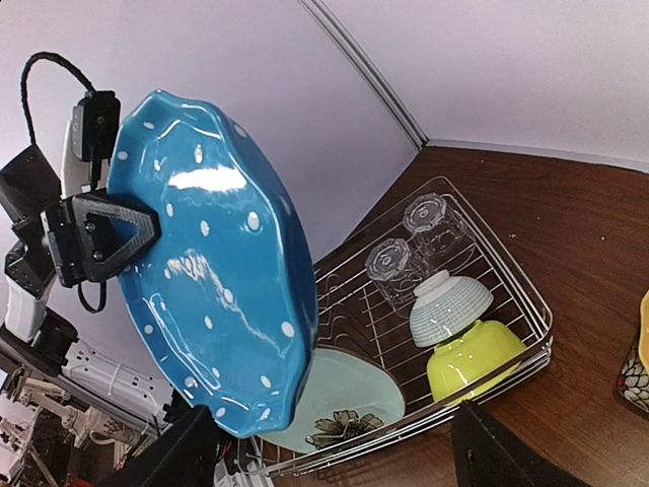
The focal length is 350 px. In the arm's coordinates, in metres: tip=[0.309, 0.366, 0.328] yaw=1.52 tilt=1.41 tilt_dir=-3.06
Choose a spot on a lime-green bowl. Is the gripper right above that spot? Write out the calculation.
Lime-green bowl: at (458, 362)
Where the gripper would land: below the picture
Gap right in the picture ≈ -0.009 m
Gap up in the picture ≈ 0.128 m
Picture right, in the arm's axes = (cos(yaw), sin(yaw)) = (cos(1.52), sin(1.52)) = (0.051, 0.999)
Picture up, in the arm's axes = (-sin(yaw), cos(yaw)) = (-0.999, 0.051)
Move = gap right · picture right + gap up · picture up = -0.009 · (0.051, 0.999) + 0.128 · (-0.999, 0.051) = (-0.128, -0.002) m
Target = tip + move = (0.309, 0.366) + (-0.128, -0.002) = (0.181, 0.364) m
Length of the move = √((-0.128)² + (-0.002)²) = 0.128 m
Lined up (within 0.02 m)? 0.128 ≥ 0.02, so no
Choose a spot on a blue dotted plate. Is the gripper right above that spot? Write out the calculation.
Blue dotted plate: at (221, 301)
Where the gripper would land: below the picture
Gap right in the picture ≈ -0.063 m
Gap up in the picture ≈ 0.079 m
Picture right, in the arm's axes = (cos(yaw), sin(yaw)) = (cos(1.52), sin(1.52)) = (0.051, 0.999)
Picture up, in the arm's axes = (-sin(yaw), cos(yaw)) = (-0.999, 0.051)
Move = gap right · picture right + gap up · picture up = -0.063 · (0.051, 0.999) + 0.079 · (-0.999, 0.051) = (-0.082, -0.059) m
Target = tip + move = (0.309, 0.366) + (-0.082, -0.059) = (0.227, 0.307) m
Length of the move = √((-0.082)² + (-0.059)²) = 0.101 m
Lined up (within 0.02 m)? 0.101 ≥ 0.02, so no
